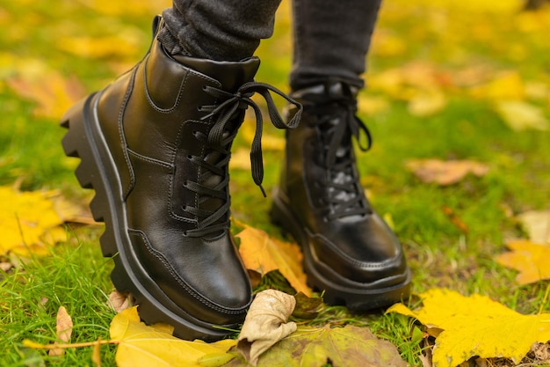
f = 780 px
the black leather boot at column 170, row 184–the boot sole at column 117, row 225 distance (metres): 0.062
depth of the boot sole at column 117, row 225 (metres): 0.651
